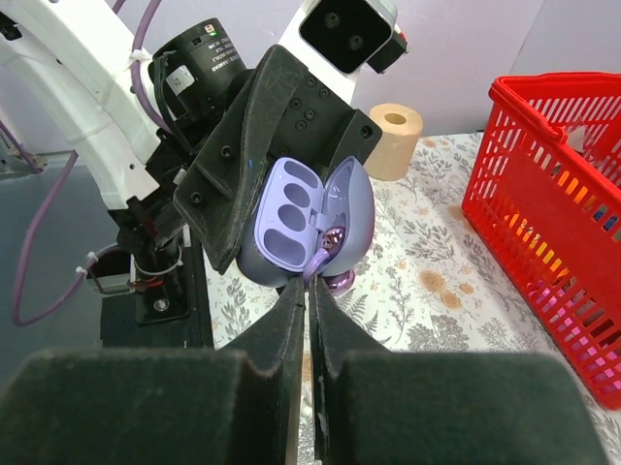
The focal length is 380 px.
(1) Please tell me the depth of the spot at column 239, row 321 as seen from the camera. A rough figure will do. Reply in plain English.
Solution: The spot at column 239, row 321 is at a depth of 52 cm.
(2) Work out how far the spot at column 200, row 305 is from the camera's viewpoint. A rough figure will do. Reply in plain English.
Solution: The camera sees the spot at column 200, row 305 at a depth of 53 cm.
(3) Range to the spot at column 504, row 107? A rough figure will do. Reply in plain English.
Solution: The camera is separated from the spot at column 504, row 107 by 53 cm.
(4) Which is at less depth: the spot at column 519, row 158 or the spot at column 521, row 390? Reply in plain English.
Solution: Comparing the spot at column 519, row 158 and the spot at column 521, row 390, the smaller distance from the camera belongs to the spot at column 521, row 390.
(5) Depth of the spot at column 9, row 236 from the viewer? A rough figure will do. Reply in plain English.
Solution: The spot at column 9, row 236 is at a depth of 58 cm.
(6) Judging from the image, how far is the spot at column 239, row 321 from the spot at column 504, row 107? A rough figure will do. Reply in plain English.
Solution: Measured point to point, the spot at column 239, row 321 and the spot at column 504, row 107 are 47 cm apart.
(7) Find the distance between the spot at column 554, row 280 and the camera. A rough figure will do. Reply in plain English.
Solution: Seen from the camera, the spot at column 554, row 280 lies at a depth of 52 cm.
